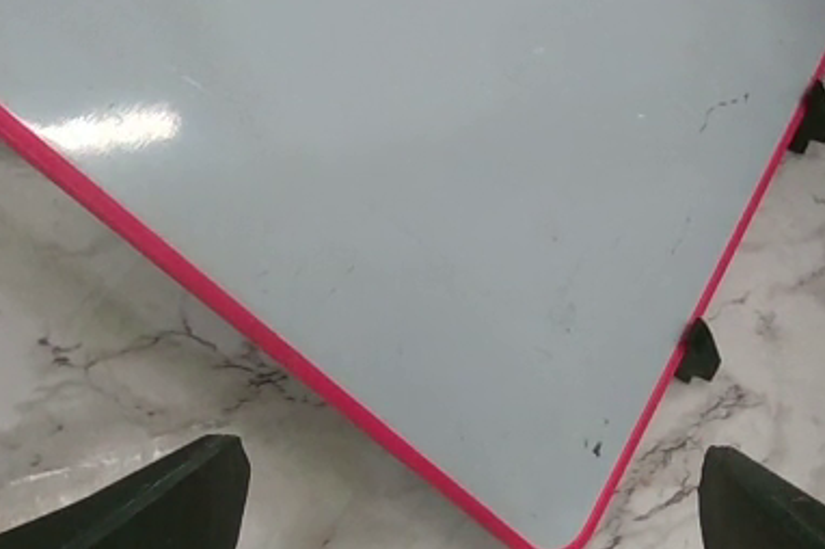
How much approach distance remains between the fingertips and the whiteboard near <441, 100>? Tell me briefly.
16.5 centimeters more.
The gripper needs to line up with the whiteboard near <441, 100>; what side-to-side move does that take? Tell me briefly.
About 1.2 centimeters to the left, I think.
